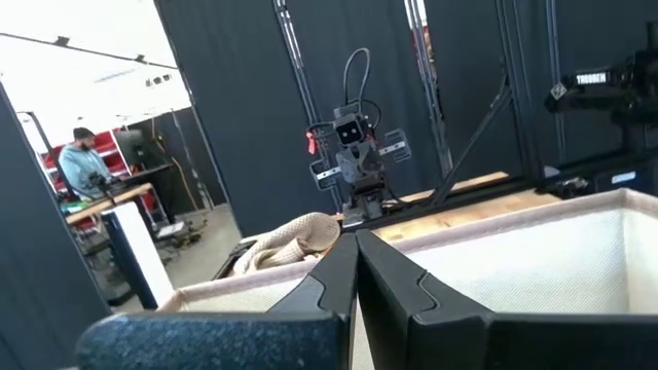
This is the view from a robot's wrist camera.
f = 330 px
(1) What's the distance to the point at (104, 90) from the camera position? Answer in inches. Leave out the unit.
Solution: 155.7
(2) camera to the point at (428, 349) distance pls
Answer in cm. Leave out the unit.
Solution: 5.4
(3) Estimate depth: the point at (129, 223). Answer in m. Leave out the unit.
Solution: 1.727
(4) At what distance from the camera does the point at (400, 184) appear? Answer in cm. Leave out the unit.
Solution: 149.8
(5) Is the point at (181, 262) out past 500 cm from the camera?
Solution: no
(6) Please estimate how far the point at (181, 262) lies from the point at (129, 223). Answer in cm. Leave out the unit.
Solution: 157.7
